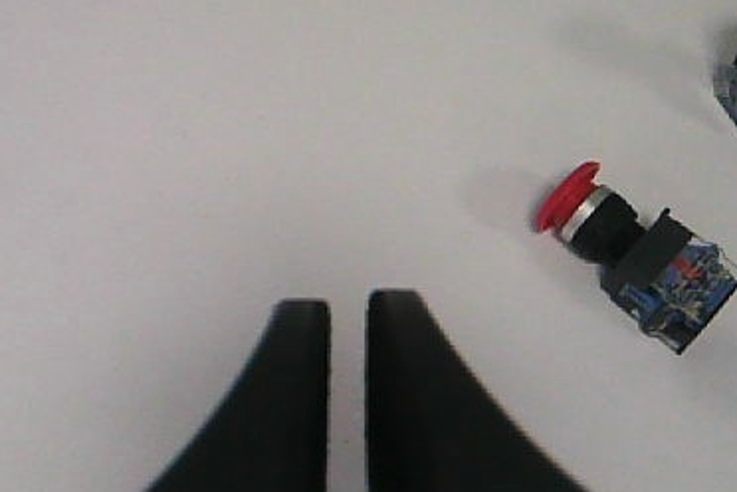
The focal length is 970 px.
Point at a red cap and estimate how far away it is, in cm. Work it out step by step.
Location: (569, 195)
Edges: (539, 231), (595, 164)
Apparent size = sqrt((595 - 539)^2 + (231 - 164)^2) = 87 px
True size ≈ 3.6 cm
Distance = focal length * true size / apparent size = 970 * 3.6 / 87 = 40.1 cm
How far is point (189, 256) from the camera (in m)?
0.402
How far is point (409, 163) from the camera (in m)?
0.438
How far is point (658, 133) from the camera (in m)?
0.459
